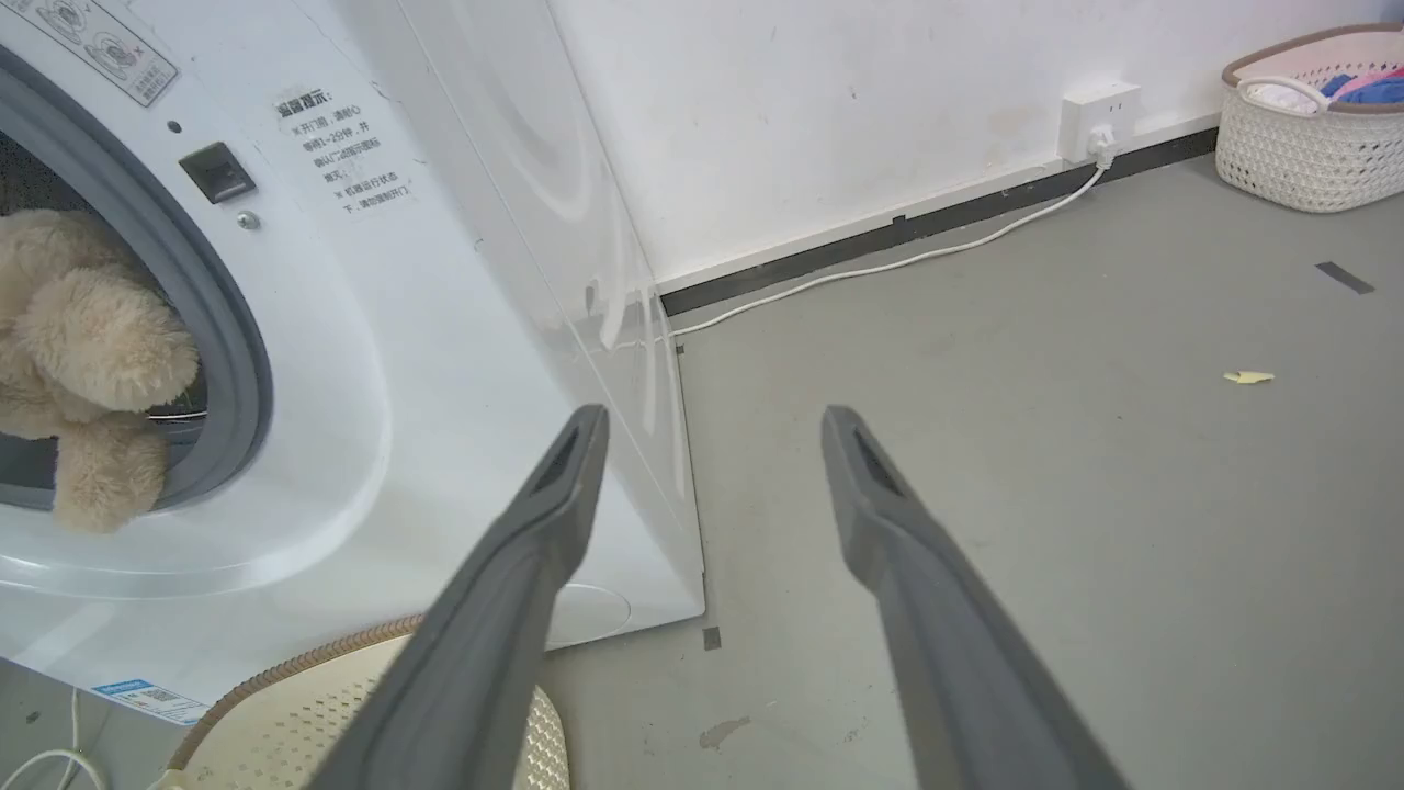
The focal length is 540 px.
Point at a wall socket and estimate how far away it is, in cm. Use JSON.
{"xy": [1104, 105], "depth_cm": 72.4}
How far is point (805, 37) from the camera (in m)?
0.662
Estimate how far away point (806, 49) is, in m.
0.670
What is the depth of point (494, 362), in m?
0.282
